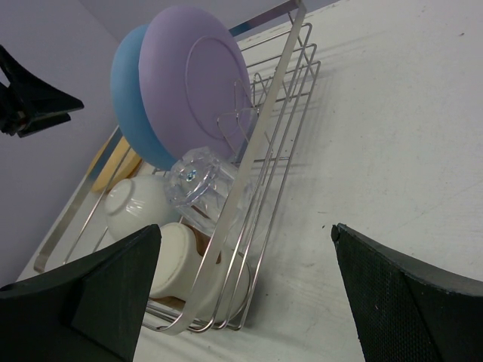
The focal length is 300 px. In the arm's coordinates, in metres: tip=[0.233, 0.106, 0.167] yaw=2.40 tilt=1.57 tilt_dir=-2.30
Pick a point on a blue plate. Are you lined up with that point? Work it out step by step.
Blue plate: pixel (133, 121)
Going straight down, the gripper lands at: (351, 304)
Error right in the picture: about -0.155 m
Error up in the picture: about 0.189 m
Picture right, in the arm's axes = (cos(yaw), sin(yaw)) = (cos(2.40), sin(2.40)) = (-0.737, 0.675)
Picture up, in the arm's axes = (-sin(yaw), cos(yaw)) = (-0.675, -0.737)
Move = error right * picture right + error up * picture up = -0.155 * (-0.737, 0.675) + 0.189 * (-0.675, -0.737) = (-0.013, -0.244) m
Target = tip + move = (0.233, 0.106) + (-0.013, -0.244) = (0.220, -0.138) m
Length of the move = sqrt((-0.013)^2 + (-0.244)^2) = 0.244 m
Lined up (within 0.02 m)? 0.244 >= 0.02, so no
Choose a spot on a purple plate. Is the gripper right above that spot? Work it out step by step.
Purple plate: pixel (192, 63)
Going straight down, the gripper lands at: (351, 304)
Error right in the picture: about -0.071 m
Error up in the picture: about 0.225 m
Picture right, in the arm's axes = (cos(yaw), sin(yaw)) = (cos(2.40), sin(2.40)) = (-0.737, 0.675)
Picture up, in the arm's axes = (-sin(yaw), cos(yaw)) = (-0.675, -0.737)
Move = error right * picture right + error up * picture up = -0.071 * (-0.737, 0.675) + 0.225 * (-0.675, -0.737) = (-0.100, -0.214) m
Target = tip + move = (0.233, 0.106) + (-0.100, -0.214) = (0.133, -0.108) m
Length of the move = sqrt((-0.100)^2 + (-0.214)^2) = 0.236 m
Lined up (within 0.02 m)? 0.236 >= 0.02, so no
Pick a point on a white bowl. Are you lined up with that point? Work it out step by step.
White bowl: pixel (136, 204)
Going straight down, the gripper lands at: (351, 304)
Error right in the picture: about -0.218 m
Error up in the picture: about 0.141 m
Picture right, in the arm's axes = (cos(yaw), sin(yaw)) = (cos(2.40), sin(2.40)) = (-0.737, 0.675)
Picture up, in the arm's axes = (-sin(yaw), cos(yaw)) = (-0.675, -0.737)
Move = error right * picture right + error up * picture up = -0.218 * (-0.737, 0.675) + 0.141 * (-0.675, -0.737) = (0.065, -0.251) m
Target = tip + move = (0.233, 0.106) + (0.065, -0.251) = (0.298, -0.145) m
Length of the move = sqrt(0.065^2 + (-0.251)^2) = 0.259 m
Lined up (within 0.02 m)? 0.259 >= 0.02, so no
